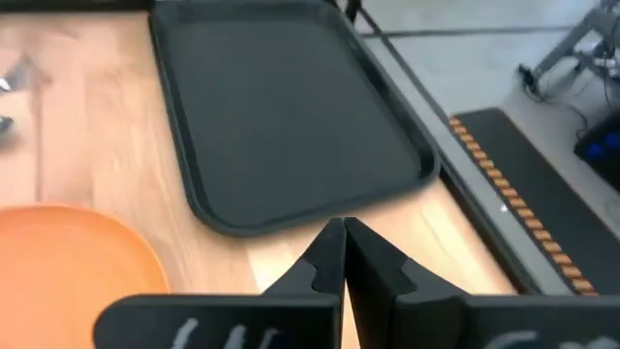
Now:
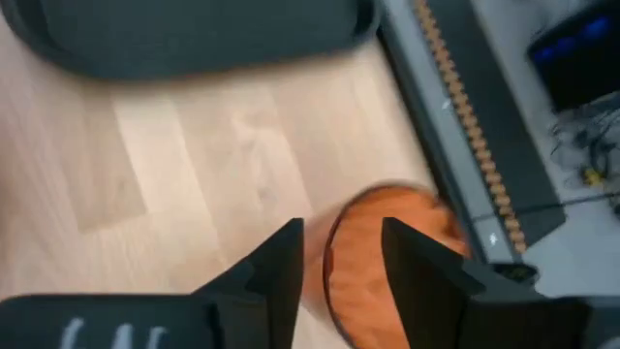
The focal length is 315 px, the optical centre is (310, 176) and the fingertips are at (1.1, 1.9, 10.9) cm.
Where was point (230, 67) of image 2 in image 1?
[328, 214]
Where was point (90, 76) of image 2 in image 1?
[237, 235]
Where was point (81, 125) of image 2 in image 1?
[227, 272]
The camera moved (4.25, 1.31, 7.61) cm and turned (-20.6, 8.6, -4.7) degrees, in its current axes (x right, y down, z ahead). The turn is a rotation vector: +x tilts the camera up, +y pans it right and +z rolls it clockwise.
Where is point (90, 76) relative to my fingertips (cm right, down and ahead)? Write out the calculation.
Match in image 1: (237, 235)
Lens distortion: small
Without the rotation = (237, 235) rotated by (20.6, -8.6, 4.7) degrees = (184, 112)
Disparity in x = 184 − 90 = 94 px
Pixels from centre = 184 − 310 = -126 px
Depth = (focal length × move right − pixels from centre × move ahead) / disparity = (315 × 4.25 − (-126) × 7.61) / 94 = (1338.75 − (-958.86)) / 94 = 2297.61 / 94 = 24.4 cm
Right of the camera ≈ -17.3 cm
Down from the camera ≈ -7.9 cm
From the fingertips = (right, down, depth) − fingertips = (-17.3, -7.9, 24.4) − (1.1, 1.9, 10.9) = (-18.4, -9.8, 13.5) cm
Would closing now pinch that exact spot? no
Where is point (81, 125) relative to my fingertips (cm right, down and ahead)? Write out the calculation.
Match in image 1: (227, 272)
Lens distortion: small
Without the rotation = (227, 272) rotated by (20.6, -8.6, 4.7) degrees = (175, 149)
Disparity in x = 175 − 81 = 94 px
Pixels from centre = 175 − 310 = -135 px
Depth = (focal length × move right − pixels from centre × move ahead) / disparity = (315 × 4.25 − (-135) × 7.61) / 94 = (1338.75 − (-1027.35)) / 94 = 2366.1 / 94 = 25.2 cm
Right of the camera ≈ -18.6 cm
Down from the camera ≈ -4.2 cm
From the fingertips = (right, down, depth) − fingertips = (-18.6, -4.2, 25.2) − (1.1, 1.9, 10.9) = (-19.7, -6.1, 14.3) cm
Would closing now pinch that exact spot? no
